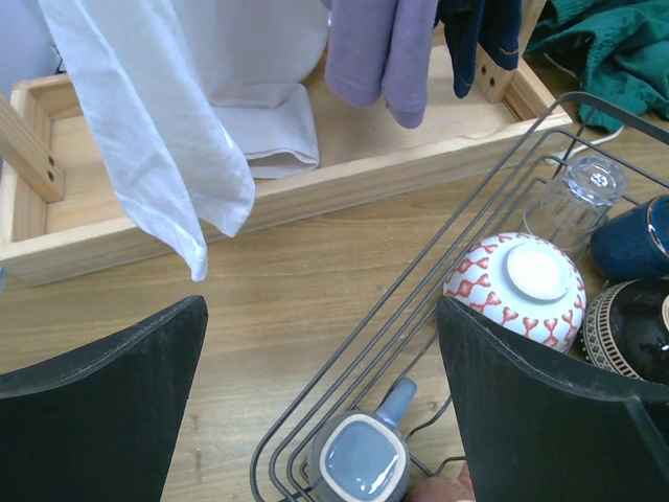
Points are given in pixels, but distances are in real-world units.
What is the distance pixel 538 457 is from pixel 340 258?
33.3 cm

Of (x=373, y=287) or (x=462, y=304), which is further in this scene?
(x=373, y=287)

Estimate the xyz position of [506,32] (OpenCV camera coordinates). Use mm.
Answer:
(113, -149, 271)

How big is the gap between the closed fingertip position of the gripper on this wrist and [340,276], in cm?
24.7

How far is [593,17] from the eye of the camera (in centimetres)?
46.3

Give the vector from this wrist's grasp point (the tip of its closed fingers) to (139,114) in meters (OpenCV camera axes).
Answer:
(-0.068, -0.072, 0.004)

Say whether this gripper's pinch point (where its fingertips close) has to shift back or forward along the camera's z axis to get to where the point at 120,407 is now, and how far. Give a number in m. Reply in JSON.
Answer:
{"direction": "back", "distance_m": 0.056}

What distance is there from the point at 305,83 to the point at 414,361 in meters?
0.372

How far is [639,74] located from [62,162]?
673mm

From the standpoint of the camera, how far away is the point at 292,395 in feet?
1.123

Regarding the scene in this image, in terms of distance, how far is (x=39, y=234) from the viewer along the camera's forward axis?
398 millimetres

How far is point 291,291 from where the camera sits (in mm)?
388

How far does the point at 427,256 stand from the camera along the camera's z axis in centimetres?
40.7

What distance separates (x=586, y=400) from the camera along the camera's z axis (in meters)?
0.061

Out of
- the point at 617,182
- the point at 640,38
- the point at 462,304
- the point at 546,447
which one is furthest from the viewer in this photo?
the point at 640,38

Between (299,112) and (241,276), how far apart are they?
0.196 metres

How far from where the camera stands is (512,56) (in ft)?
0.923

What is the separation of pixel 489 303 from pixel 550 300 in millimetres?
42

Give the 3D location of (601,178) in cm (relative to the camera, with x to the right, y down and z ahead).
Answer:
(21.9, -6.4, 33.6)

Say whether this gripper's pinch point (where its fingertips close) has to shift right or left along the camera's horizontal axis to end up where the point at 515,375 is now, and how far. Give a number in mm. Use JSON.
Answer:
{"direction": "right", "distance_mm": 44}

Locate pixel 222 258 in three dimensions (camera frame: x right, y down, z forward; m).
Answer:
(-0.114, 0.003, 0.405)

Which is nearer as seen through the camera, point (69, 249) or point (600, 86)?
point (69, 249)

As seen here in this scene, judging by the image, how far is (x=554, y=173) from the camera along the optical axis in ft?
1.506

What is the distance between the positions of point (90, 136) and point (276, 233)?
26.1 centimetres

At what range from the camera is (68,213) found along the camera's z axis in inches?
16.59

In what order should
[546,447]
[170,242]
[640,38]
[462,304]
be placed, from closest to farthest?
[546,447] < [462,304] < [170,242] < [640,38]

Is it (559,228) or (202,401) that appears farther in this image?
(559,228)
